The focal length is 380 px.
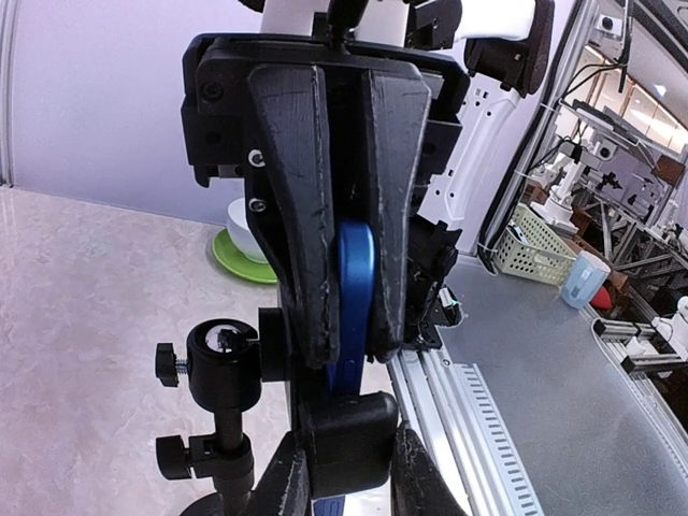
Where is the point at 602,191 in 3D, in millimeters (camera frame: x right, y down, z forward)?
(2760, -714, 3385)

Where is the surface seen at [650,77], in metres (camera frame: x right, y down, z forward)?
(3.508, -2.071, 3.000)

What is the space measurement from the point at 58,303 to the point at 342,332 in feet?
1.40

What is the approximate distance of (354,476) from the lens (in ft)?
0.27

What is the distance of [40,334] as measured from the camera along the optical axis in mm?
306

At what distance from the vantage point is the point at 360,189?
0.09m

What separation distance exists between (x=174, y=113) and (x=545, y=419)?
729mm

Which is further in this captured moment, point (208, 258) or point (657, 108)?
point (657, 108)

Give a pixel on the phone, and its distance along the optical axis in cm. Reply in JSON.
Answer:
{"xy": [354, 290], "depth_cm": 8.2}

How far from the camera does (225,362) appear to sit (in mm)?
130

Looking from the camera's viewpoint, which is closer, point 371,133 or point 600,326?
point 371,133

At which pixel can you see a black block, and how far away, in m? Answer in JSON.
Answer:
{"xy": [345, 443], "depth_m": 0.081}

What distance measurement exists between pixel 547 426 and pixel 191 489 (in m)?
0.42

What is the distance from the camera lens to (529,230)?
3.105 ft

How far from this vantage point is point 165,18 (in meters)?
0.47

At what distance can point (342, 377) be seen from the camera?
89 mm

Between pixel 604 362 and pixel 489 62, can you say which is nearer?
pixel 489 62

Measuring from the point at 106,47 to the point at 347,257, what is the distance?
65.9 centimetres

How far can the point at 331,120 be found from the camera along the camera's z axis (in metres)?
0.11
